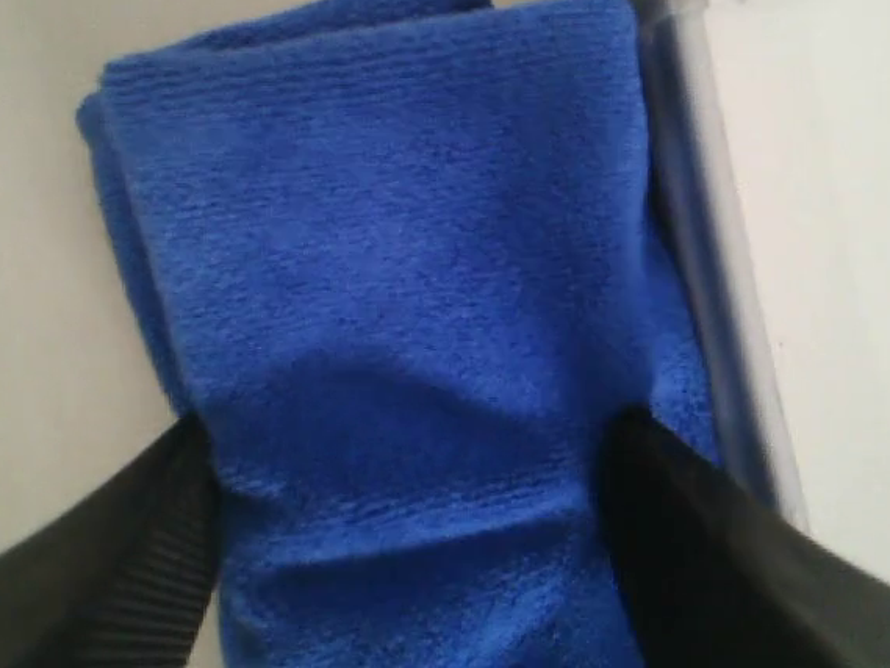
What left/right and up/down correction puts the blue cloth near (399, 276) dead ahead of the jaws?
To center the blue cloth near (399, 276) on the tool axis, the gripper moves 0.2 inches left and 1.3 inches up.
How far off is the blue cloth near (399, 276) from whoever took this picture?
The distance between the camera and the blue cloth near (399, 276) comes out to 4.1 inches.
